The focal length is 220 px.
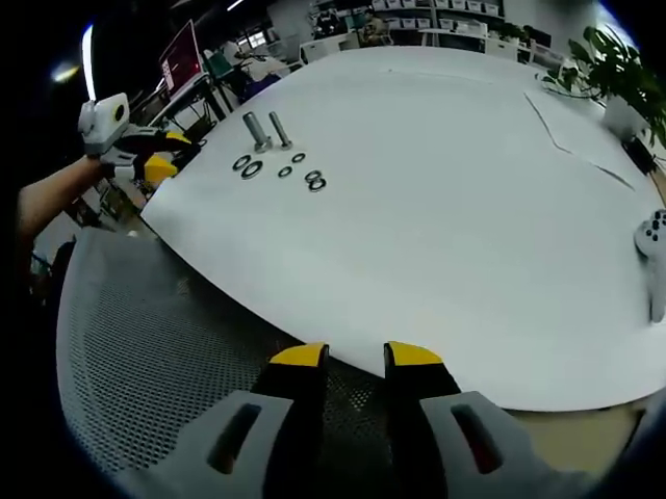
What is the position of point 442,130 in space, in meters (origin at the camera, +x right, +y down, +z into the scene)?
(0.126, -0.152, 0.233)

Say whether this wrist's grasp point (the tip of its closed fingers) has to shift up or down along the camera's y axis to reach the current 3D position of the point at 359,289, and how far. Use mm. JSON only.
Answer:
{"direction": "up", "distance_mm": 26}

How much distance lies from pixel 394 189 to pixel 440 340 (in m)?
0.14

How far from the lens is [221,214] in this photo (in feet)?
0.81

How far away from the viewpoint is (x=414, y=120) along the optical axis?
25.7cm

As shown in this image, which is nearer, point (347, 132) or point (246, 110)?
point (347, 132)

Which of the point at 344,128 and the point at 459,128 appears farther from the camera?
the point at 344,128

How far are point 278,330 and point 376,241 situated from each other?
102 millimetres

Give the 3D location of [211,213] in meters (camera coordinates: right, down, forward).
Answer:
(-0.181, -0.047, 0.256)

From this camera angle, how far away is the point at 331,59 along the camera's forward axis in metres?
0.71

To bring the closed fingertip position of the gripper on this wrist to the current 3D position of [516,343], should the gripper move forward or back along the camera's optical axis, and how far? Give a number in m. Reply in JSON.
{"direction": "back", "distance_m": 0.025}

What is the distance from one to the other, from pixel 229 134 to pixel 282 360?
1.739 feet

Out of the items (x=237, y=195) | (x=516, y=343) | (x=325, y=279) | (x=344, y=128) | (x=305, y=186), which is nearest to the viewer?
(x=516, y=343)

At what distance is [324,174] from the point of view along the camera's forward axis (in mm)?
231

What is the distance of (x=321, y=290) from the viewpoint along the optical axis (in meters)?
0.16

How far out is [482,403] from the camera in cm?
4.9

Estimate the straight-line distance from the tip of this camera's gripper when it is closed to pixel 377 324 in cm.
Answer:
1.4

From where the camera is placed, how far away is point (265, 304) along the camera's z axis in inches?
6.47

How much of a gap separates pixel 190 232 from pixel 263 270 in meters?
0.16

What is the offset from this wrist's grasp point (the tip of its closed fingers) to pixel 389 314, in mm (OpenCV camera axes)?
(18, -11, 11)

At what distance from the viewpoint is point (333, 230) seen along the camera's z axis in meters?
0.19

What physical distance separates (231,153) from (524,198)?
17.83 inches

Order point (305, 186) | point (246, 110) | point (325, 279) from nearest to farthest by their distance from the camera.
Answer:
point (325, 279)
point (305, 186)
point (246, 110)

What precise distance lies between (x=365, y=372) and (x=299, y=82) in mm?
749

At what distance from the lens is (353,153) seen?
240 millimetres

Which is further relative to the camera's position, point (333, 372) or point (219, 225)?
point (219, 225)

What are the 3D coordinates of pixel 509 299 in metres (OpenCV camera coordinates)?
(0.115, 0.036, 0.119)
